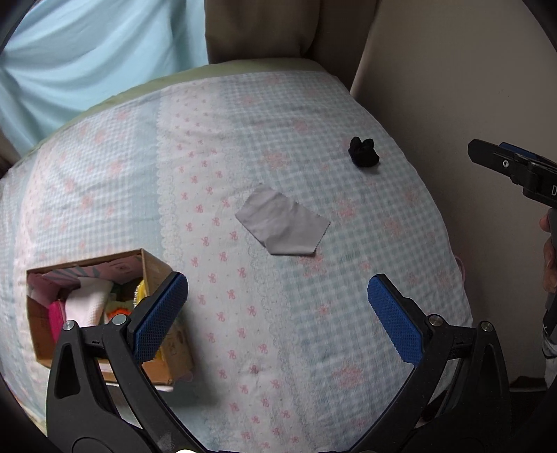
<question>Which sits further from the lens, the cardboard box at (173, 362) or the grey cloth at (279, 222)?</question>
<answer>Looks like the grey cloth.</answer>
<question>Quick one: is the grey cloth at (279, 222) under 0.05 m wide?</question>
<answer>no</answer>
<question>Report the point-to-point distance between the cardboard box at (173, 362) and the grey cloth at (279, 222).</question>
<answer>About 0.265 m apart.</answer>
<question>What's the biggest dimension of the grey cloth at (279, 222)?</question>
<answer>About 0.141 m.</answer>
